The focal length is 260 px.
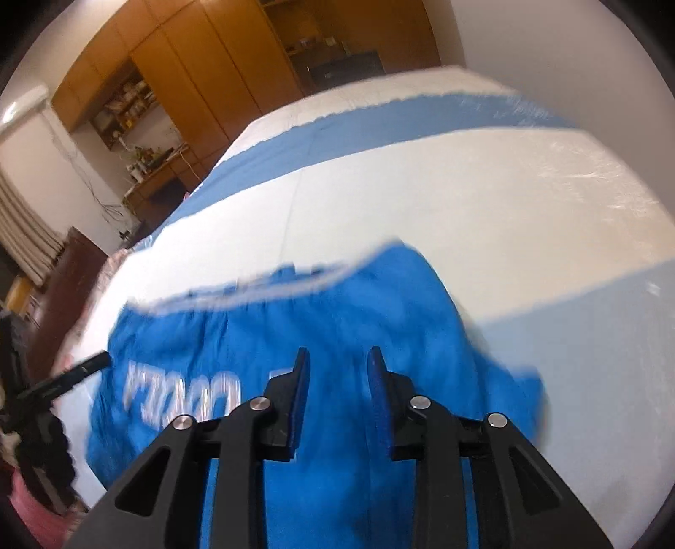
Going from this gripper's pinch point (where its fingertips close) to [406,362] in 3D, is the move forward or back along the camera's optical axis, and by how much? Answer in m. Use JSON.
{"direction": "forward", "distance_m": 0.036}

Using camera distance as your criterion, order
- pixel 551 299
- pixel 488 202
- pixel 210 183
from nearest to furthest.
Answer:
pixel 551 299 < pixel 488 202 < pixel 210 183

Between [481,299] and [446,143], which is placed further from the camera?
[446,143]

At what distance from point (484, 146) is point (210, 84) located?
72.19 inches

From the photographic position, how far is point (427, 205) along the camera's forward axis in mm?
254

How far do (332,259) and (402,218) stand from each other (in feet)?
0.269

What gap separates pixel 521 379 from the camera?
0.442ft

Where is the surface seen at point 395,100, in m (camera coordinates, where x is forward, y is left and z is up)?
(0.482, -0.129, 0.438)

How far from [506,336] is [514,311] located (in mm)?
22

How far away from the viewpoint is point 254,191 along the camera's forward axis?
411 millimetres

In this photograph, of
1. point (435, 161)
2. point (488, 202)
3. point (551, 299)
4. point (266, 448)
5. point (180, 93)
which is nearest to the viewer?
point (266, 448)

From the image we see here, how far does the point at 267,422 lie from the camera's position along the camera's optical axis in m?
0.074

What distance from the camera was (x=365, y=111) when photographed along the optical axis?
47.8cm

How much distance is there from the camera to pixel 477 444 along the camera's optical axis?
64 mm

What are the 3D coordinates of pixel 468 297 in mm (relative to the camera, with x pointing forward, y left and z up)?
(186, -100, -7)

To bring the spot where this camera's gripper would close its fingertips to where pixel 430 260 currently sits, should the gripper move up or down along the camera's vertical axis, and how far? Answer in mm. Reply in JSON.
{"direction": "up", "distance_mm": 62}

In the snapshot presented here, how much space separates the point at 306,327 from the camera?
0.708ft

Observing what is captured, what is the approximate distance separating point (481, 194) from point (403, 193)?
0.290 ft

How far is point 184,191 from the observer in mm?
1841

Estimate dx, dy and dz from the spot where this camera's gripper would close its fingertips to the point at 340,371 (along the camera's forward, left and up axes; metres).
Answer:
(0.052, 0.000, -0.022)

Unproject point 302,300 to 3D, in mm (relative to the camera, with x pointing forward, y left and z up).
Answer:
(238, 34, -11)

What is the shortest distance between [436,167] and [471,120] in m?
0.177

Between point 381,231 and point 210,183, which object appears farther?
point 210,183

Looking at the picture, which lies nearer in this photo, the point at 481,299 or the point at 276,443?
the point at 276,443

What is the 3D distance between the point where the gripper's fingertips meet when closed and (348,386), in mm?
53

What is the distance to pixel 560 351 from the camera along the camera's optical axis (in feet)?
0.443

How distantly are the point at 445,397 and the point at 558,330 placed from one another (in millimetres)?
106
